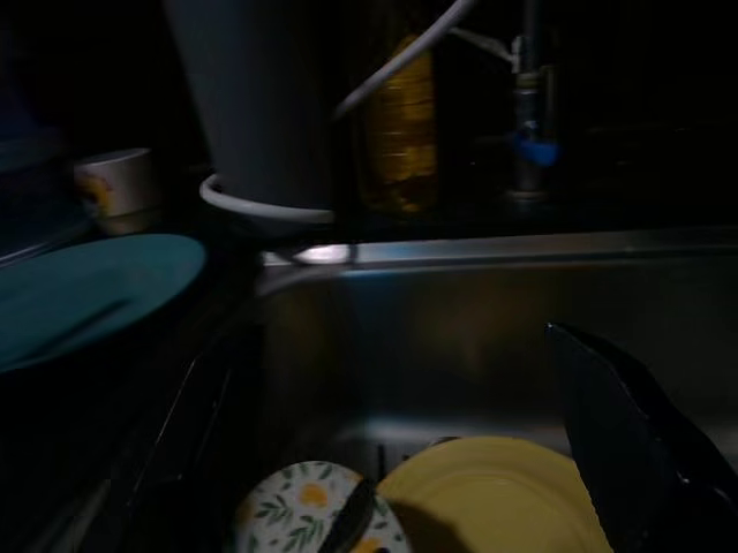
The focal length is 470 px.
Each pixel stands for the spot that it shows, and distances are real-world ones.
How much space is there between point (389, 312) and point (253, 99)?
0.220 meters

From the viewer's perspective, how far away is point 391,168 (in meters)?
0.460

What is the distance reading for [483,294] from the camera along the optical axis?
41.4cm

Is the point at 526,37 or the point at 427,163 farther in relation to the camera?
the point at 427,163

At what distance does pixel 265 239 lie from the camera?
0.450 meters

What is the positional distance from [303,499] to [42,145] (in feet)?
1.406

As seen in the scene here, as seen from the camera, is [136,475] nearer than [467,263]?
Yes

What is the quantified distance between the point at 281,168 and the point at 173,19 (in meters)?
0.145

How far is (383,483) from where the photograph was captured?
0.384 m

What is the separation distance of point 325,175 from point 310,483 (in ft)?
0.883

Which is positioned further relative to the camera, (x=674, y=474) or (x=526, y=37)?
(x=526, y=37)

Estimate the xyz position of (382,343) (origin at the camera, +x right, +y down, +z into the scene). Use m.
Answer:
(0.014, 0.073, 0.448)

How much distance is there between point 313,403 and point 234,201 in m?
0.208

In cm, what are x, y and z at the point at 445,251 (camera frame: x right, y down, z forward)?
(7.1, -1.5, 42.6)

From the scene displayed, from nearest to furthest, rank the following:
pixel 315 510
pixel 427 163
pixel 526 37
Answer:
pixel 315 510, pixel 526 37, pixel 427 163

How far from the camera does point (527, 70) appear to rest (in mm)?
388

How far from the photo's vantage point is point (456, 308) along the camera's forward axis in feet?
1.387

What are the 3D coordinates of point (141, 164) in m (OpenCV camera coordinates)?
(-0.246, -0.112, 0.506)

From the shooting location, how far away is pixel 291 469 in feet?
1.044

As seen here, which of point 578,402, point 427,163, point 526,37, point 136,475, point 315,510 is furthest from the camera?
point 427,163

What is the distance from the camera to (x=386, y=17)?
403 mm

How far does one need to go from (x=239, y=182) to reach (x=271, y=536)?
286 mm

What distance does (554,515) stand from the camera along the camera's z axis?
325mm
